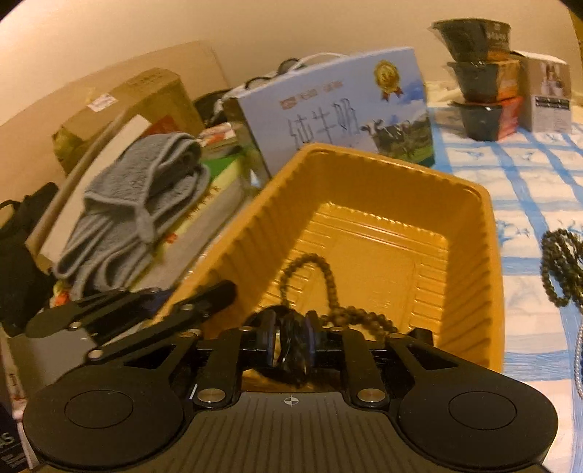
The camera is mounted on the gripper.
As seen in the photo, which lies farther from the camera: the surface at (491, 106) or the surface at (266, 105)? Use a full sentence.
Out of the surface at (491, 106) and the surface at (266, 105), the one further from the camera is the surface at (491, 106).
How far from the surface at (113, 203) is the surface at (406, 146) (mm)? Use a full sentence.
The surface at (113, 203) lies at a distance from the surface at (406, 146) of about 390 mm.
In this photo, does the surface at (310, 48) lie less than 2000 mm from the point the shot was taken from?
yep
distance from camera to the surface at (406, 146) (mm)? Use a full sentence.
Seen from the camera, the surface at (406, 146) lies at a depth of 353 mm.
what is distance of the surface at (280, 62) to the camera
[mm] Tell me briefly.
The depth of the surface at (280, 62) is 1030 mm.
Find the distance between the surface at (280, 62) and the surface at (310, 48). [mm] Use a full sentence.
From the surface at (280, 62) to the surface at (310, 48) it is 159 mm.
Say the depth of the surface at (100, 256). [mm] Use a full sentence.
The estimated depth of the surface at (100, 256) from the camera is 234 mm.
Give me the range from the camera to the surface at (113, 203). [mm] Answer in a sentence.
The camera's distance to the surface at (113, 203) comes out to 250 mm.
